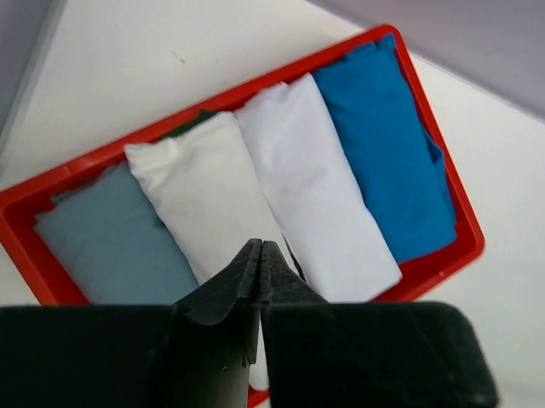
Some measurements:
Q: Roughly how far is point 317,231 from point 430,247 in the actual scene? Use cm. Round it.
A: about 14 cm
Q: whats closer to the camera point 430,247 or point 232,266
A: point 232,266
Q: depth check: point 329,296 beyond point 242,92? (Y/N)
A: N
